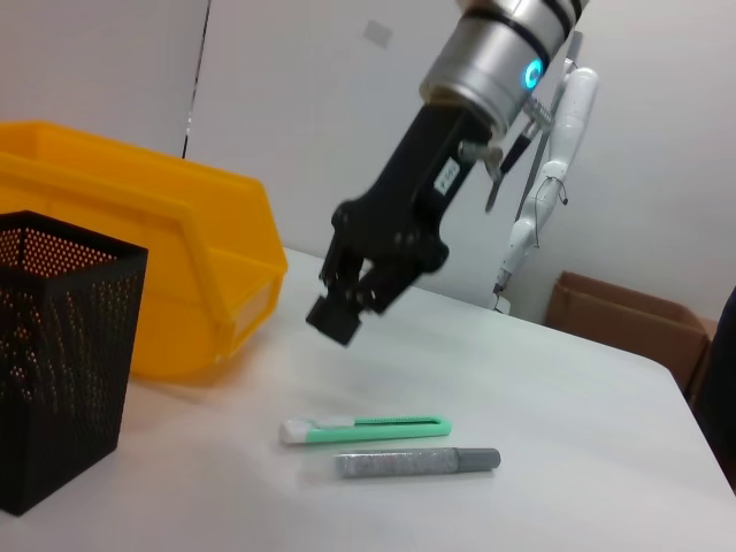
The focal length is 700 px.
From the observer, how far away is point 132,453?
0.367 m

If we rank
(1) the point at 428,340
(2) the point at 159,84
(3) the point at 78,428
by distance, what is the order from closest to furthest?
1. (3) the point at 78,428
2. (1) the point at 428,340
3. (2) the point at 159,84

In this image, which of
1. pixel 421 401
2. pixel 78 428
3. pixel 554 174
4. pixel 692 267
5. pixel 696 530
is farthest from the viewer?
pixel 692 267

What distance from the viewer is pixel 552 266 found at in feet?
8.906

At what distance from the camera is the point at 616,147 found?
255.1 cm

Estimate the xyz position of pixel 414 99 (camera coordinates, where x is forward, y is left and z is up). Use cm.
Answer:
(77.7, -6.0, 19.9)

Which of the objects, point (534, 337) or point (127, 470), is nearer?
point (127, 470)

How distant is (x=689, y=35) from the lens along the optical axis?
2.398 m

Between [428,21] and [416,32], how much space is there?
0.016 metres

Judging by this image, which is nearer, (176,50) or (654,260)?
(176,50)

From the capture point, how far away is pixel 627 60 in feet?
8.059

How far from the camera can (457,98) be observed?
1.178 ft

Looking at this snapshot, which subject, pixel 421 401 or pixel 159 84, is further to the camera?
pixel 159 84

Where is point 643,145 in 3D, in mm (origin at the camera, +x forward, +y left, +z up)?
(2531, -1013, 480)

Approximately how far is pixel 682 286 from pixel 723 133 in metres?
0.569

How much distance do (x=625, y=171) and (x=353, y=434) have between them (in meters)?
2.404

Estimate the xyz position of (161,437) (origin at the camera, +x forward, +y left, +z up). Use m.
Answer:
(0.388, 0.109, -0.087)

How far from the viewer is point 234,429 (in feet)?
1.355

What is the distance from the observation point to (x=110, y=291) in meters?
0.315

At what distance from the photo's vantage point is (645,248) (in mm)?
2635

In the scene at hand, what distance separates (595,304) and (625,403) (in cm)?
183.2

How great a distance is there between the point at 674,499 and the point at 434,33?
1.690 ft

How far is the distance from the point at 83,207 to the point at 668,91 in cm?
247.2
